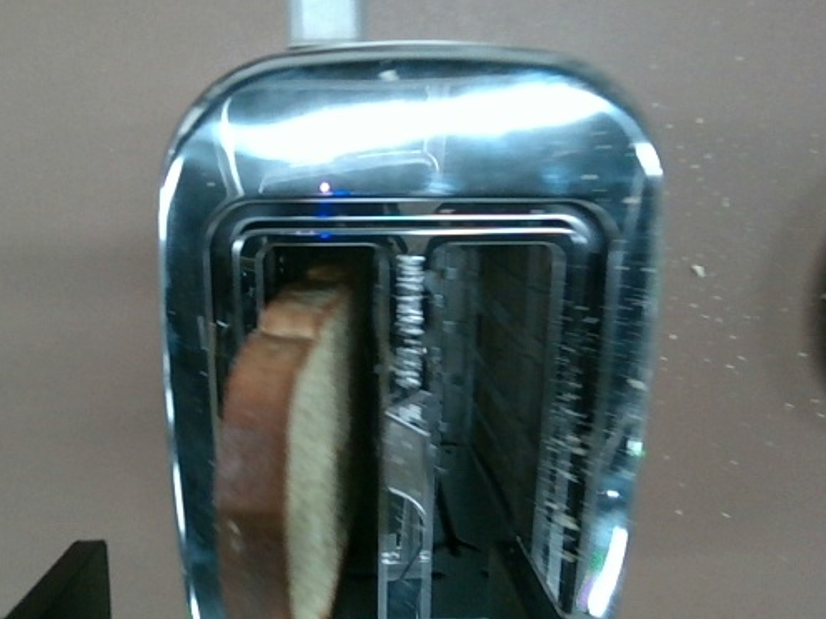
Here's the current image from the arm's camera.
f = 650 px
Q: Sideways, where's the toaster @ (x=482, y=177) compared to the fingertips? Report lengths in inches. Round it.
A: Right 2 inches
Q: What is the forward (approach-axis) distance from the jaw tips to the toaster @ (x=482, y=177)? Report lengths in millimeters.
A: ~23 millimeters
